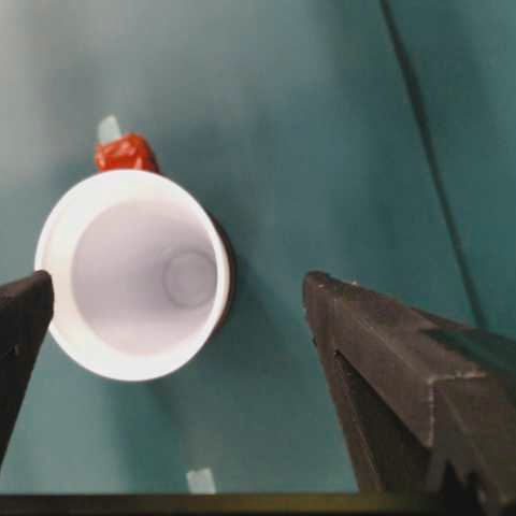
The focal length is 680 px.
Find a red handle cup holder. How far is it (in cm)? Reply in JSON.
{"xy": [224, 269], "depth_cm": 25.2}
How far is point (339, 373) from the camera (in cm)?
10.8
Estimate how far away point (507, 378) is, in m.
0.07
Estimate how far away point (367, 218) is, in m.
0.33
